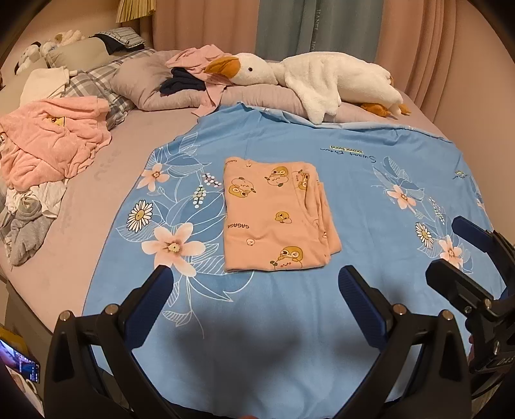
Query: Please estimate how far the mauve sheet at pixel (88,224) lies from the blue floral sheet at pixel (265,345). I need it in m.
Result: I'd say 0.400 m.
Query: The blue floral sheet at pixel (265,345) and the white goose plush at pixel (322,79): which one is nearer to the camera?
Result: Going with the blue floral sheet.
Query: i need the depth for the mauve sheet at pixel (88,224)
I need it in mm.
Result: I'd estimate 299 mm.
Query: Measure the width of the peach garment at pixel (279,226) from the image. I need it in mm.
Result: That'd be about 169 mm.
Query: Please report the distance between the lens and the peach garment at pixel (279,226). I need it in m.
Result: It's 0.299 m away.
